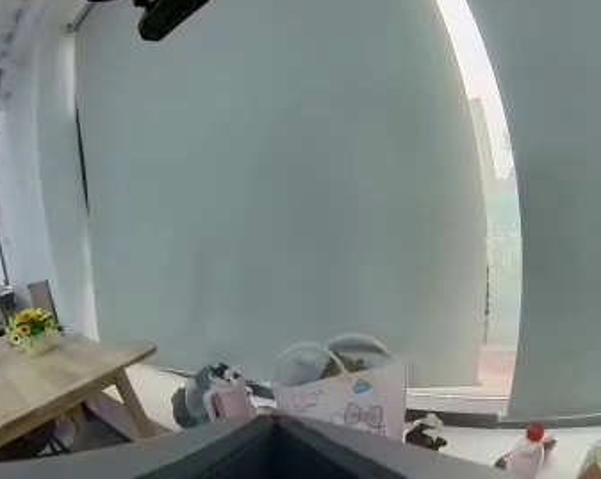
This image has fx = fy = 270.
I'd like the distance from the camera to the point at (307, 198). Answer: about 69.8 centimeters
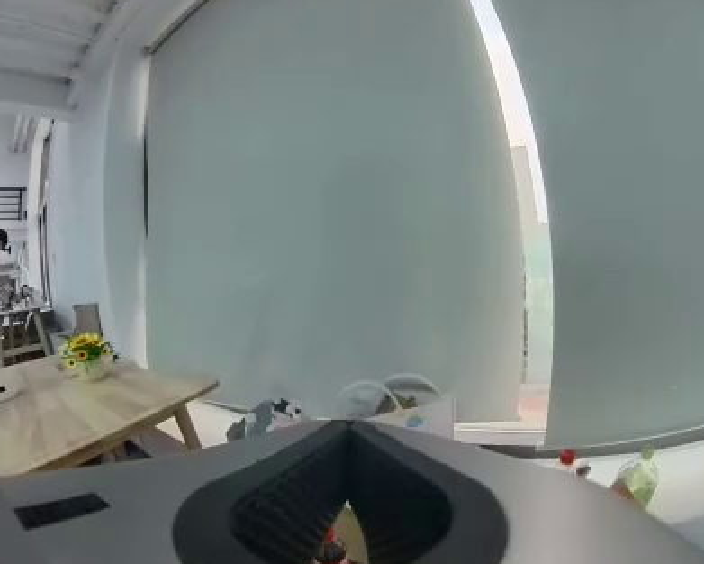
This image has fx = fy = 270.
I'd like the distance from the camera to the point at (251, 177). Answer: about 93.1 centimeters
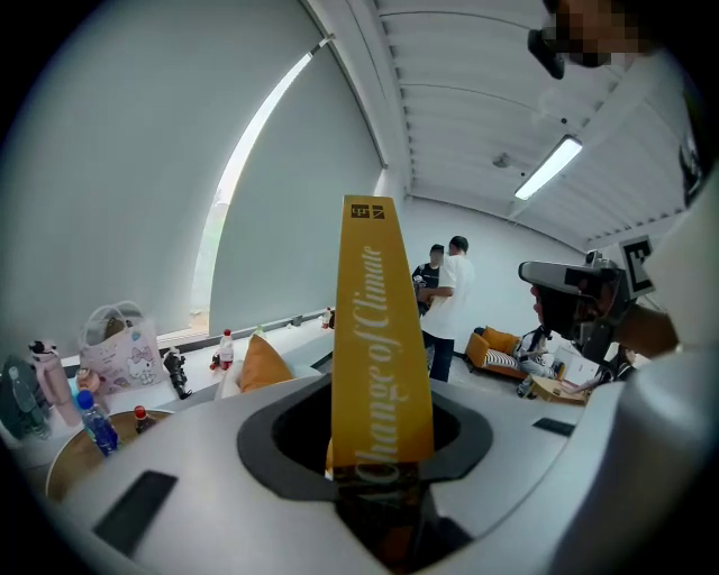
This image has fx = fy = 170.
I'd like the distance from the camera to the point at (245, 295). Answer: about 84.3 centimeters
